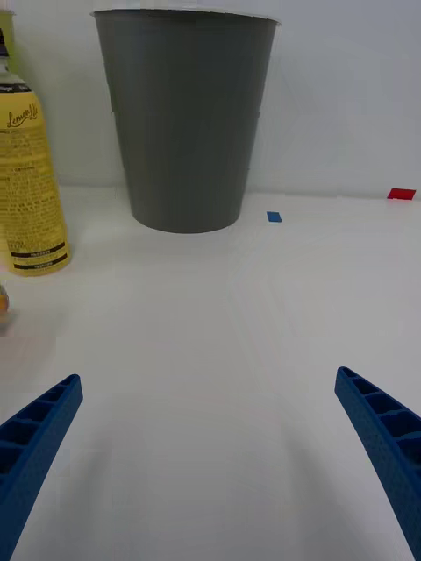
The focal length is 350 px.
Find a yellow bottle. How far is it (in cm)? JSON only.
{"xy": [32, 188], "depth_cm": 30.1}
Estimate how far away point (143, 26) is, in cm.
31.5
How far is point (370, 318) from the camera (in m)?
0.312
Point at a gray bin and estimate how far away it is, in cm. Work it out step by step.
Location: (185, 123)
Opposite edges: (178, 233), (186, 10)
Size in pixels = sqrt((186 - 178)**2 + (233 - 10)**2) = 223 px
Physical size ~ 22.8 cm
Distance from the camera = focal length * physical size / size in pixels = 350 * 22.8 / 223 = 35.8 cm
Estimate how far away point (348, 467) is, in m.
0.195
